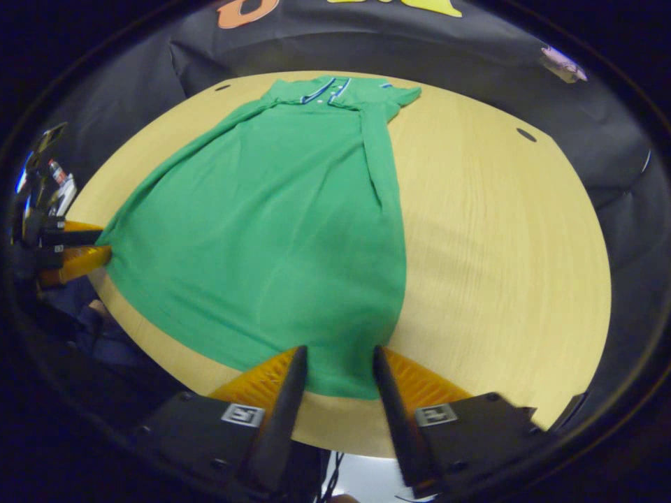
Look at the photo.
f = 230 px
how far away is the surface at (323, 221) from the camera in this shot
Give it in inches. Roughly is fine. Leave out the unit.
7

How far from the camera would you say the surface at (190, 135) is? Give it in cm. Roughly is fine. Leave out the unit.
28

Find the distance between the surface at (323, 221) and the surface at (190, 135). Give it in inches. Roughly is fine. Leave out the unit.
13

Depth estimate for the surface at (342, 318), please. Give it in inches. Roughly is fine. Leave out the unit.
6

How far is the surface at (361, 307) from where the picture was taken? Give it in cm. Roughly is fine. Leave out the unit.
15

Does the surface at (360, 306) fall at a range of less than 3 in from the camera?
no

